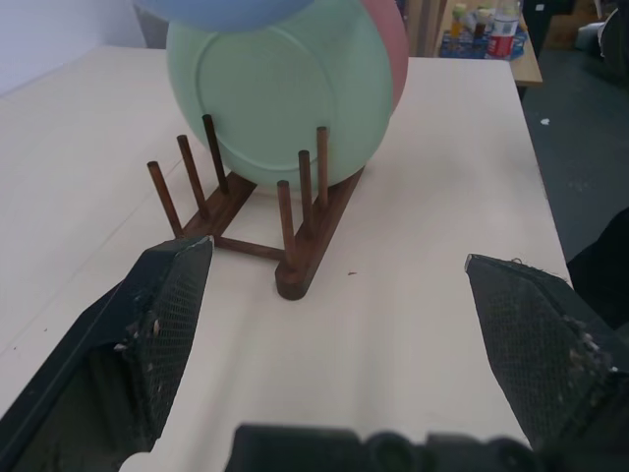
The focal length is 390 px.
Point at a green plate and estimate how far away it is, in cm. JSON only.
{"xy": [296, 76], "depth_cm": 25.5}
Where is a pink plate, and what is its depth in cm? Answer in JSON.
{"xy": [387, 15], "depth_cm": 26.3}
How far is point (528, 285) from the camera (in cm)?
7.7
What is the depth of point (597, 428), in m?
0.06
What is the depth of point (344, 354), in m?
0.24
